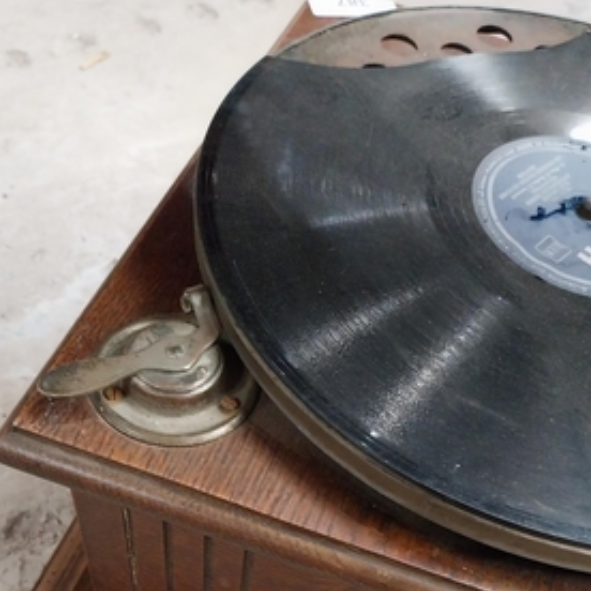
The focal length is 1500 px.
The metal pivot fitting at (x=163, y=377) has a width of 3.0 in.
